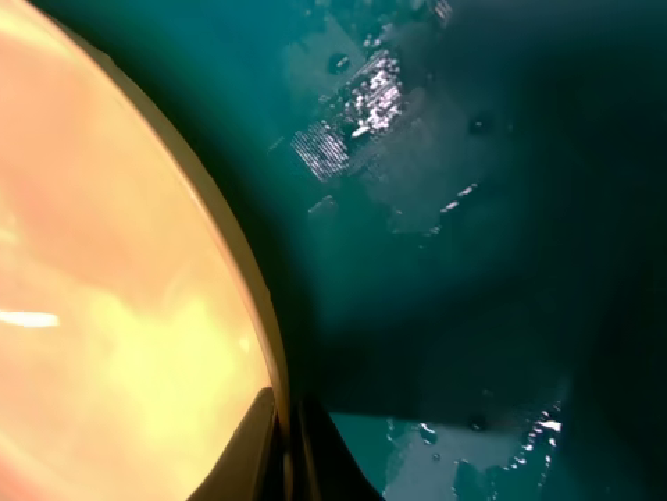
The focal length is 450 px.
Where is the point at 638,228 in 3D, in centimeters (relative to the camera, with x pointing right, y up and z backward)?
(4.6, 0.3, -7.3)

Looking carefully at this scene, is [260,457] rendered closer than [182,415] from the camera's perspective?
Yes

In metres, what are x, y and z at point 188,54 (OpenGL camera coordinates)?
(-0.028, 0.037, -0.083)

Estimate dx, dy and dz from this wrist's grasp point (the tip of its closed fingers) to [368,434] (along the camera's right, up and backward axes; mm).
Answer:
(18, -5, -5)

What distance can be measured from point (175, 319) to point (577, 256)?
8.2cm

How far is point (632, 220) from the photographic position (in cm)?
7.3

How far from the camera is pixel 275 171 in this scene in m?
0.09

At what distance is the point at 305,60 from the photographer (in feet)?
0.25

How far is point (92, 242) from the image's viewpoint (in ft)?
0.34

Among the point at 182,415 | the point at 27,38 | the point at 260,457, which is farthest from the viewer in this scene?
the point at 182,415

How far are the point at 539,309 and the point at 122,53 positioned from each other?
9.3 centimetres

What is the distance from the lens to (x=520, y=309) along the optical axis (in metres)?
0.08

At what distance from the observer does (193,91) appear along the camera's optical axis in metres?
0.09

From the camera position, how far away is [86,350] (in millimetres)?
114

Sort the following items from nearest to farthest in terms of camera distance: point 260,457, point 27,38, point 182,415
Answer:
point 260,457, point 27,38, point 182,415

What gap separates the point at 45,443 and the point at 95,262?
70 mm

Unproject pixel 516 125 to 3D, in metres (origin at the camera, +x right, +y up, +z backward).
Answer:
(0.028, 0.019, -0.073)

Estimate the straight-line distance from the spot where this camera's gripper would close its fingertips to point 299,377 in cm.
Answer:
0.8

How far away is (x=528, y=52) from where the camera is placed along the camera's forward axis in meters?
0.07

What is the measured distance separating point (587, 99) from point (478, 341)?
1.71 inches

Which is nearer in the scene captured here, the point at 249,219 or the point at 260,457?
the point at 260,457

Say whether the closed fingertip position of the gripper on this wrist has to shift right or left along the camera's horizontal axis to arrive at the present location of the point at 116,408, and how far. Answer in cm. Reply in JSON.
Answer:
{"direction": "left", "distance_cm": 4.9}

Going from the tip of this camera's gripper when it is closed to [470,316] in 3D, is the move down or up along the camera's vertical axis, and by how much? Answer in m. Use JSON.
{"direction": "up", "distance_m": 0.023}

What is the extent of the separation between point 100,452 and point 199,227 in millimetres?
82

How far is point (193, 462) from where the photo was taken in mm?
115
